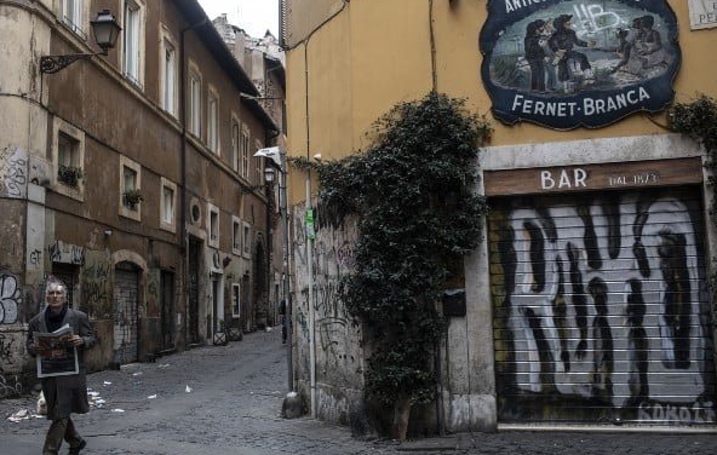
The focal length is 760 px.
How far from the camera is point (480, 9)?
27.9ft

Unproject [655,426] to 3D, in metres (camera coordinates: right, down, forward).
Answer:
(3.07, 2.06, 7.85)

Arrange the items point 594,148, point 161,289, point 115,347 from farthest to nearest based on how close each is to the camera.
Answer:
point 161,289, point 115,347, point 594,148

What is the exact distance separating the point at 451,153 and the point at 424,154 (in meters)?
0.29

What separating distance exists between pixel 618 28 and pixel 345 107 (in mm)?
3139

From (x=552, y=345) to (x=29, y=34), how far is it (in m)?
9.98

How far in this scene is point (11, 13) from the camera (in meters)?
12.5

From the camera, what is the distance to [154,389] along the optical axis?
13291mm

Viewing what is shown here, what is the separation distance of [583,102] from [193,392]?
26.2 ft

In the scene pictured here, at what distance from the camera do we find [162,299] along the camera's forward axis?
20410 mm

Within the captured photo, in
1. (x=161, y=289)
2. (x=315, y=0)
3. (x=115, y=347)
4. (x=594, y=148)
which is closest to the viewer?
(x=594, y=148)

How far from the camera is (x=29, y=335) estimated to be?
6980 mm

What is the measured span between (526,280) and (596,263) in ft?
2.50

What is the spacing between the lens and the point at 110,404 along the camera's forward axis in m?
11.3

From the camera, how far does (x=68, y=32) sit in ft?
46.9

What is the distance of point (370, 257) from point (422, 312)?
32.0 inches

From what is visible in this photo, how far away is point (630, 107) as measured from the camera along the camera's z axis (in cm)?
802

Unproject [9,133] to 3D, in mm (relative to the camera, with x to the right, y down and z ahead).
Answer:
(-5700, -1531, 12310)

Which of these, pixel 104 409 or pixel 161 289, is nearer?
pixel 104 409

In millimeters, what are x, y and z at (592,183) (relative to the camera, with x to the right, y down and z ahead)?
(2495, -471, 8077)

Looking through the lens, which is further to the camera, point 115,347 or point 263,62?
point 263,62

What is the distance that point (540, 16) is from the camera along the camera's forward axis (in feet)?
27.3

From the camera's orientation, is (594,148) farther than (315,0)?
No
